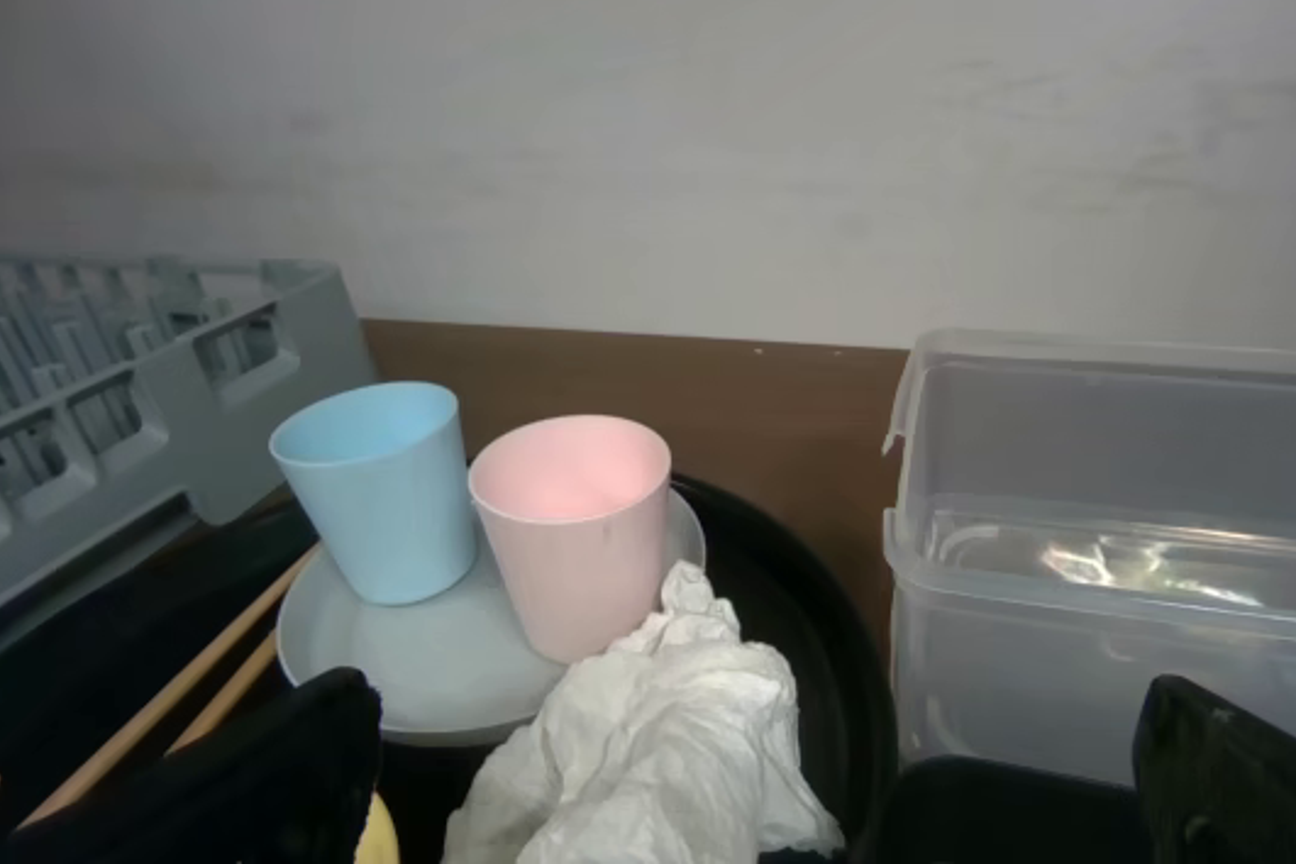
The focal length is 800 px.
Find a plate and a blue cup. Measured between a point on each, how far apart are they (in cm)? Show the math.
Plate: pixel (442, 652), depth ≈ 34.1 cm
Blue cup: pixel (399, 472), depth ≈ 32.3 cm
Gap across the image ≈ 8.0 cm
Depth gap = 34.1 − 32.3 = 1.8 cm
Straight-line distance = √(gap across the image² + depth gap²) = √(8.0² + 1.8²) = 8.2 cm
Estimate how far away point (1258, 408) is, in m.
0.35
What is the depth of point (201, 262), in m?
0.55
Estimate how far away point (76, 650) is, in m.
0.34
